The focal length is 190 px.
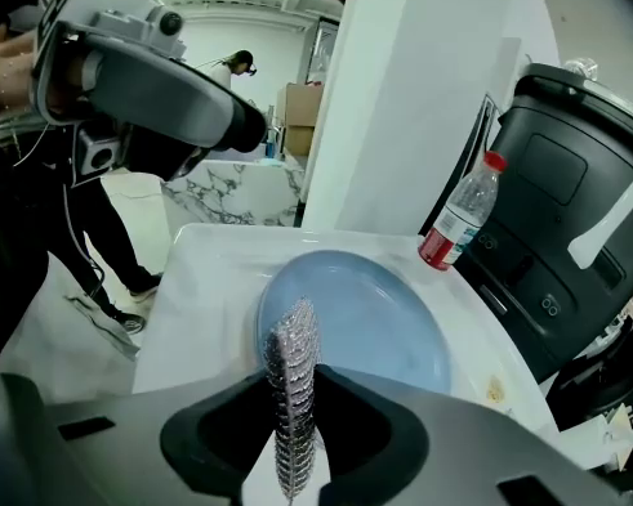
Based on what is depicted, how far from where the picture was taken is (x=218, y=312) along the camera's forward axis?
0.609ft

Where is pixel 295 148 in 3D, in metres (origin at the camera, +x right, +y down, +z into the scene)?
(-0.127, -0.706, 1.236)

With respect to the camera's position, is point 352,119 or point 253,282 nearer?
point 253,282

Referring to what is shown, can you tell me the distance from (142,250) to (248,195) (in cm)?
117.9

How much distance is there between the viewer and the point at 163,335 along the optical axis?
139 mm

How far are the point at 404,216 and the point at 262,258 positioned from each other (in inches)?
13.37

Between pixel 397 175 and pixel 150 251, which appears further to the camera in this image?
pixel 150 251

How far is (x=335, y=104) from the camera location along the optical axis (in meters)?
0.395

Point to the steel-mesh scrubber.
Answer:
[293,353]

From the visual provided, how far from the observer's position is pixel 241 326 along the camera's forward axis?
187 mm

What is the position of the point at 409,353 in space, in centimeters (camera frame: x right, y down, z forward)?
(12.7, 13.1, 23.0)

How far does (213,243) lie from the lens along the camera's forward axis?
0.819 feet

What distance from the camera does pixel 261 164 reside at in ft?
1.900

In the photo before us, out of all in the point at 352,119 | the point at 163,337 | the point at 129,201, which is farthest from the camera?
the point at 129,201

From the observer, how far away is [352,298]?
269 mm

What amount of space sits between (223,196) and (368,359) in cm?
60.1

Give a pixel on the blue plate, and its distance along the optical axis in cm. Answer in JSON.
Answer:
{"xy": [383, 314], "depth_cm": 26.9}

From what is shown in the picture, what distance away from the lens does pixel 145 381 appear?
0.106 metres

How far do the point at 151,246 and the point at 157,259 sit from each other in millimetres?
161
